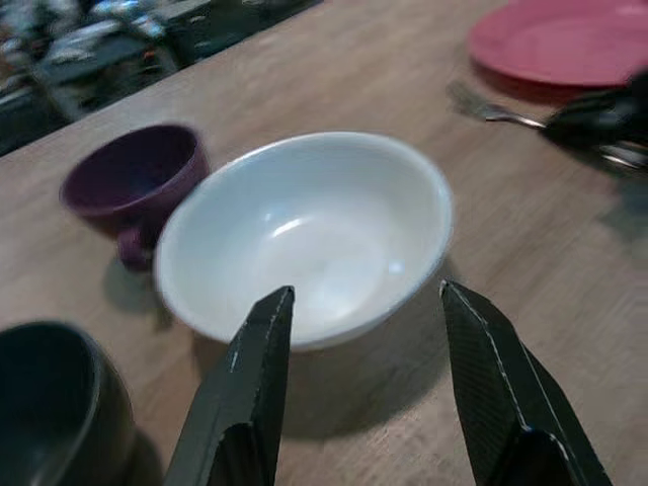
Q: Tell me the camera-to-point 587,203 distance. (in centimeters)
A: roughly 25.0 cm
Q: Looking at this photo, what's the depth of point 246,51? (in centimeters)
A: roughly 56.3 cm
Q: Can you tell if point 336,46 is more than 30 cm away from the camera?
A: yes
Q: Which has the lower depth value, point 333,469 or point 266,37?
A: point 333,469
